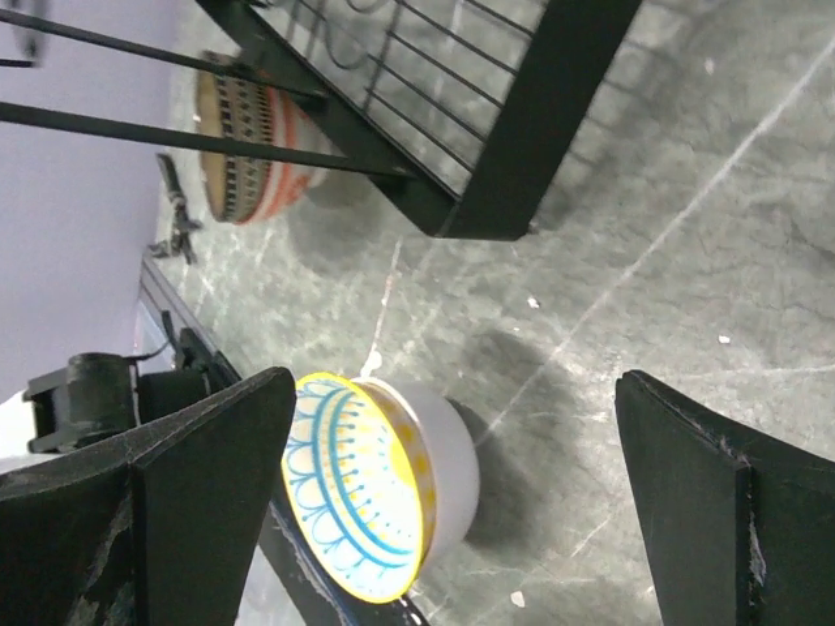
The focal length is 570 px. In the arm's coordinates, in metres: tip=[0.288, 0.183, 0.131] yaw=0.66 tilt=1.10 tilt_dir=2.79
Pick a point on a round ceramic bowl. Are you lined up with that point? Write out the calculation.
Round ceramic bowl: at (448, 442)
Spot straight below the gripper: (680, 351)
Error right in the image ~ -0.103 m
Error up in the image ~ -0.049 m
Image right, in the arm's axes = (cos(yaw), sin(yaw)) = (cos(0.66), sin(0.66)) = (0.790, 0.613)
Image up, in the arm's axes = (-sin(yaw), cos(yaw)) = (-0.613, 0.790)
Move = error right * image right + error up * image up = -0.103 * (0.790, 0.613) + (-0.049) * (-0.613, 0.790) = (-0.051, -0.102) m
Goal = tip + move = (0.288, 0.183) + (-0.051, -0.102) = (0.237, 0.081) m
Length of the move = sqrt((-0.051)**2 + (-0.102)**2) = 0.114 m
Lined up (within 0.02 m)? 0.114 >= 0.02, so no
